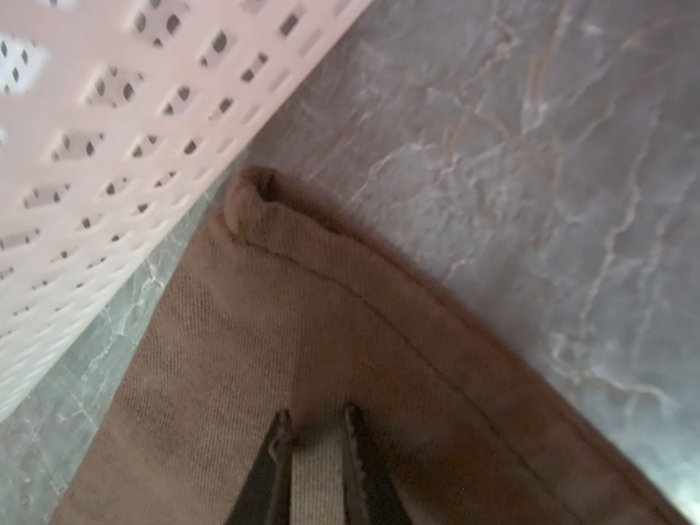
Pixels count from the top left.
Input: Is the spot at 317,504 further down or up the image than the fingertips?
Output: down
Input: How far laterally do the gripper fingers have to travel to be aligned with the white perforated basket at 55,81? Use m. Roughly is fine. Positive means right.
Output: -0.03
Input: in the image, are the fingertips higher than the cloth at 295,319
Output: no
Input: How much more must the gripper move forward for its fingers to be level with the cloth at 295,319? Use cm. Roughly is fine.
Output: 2
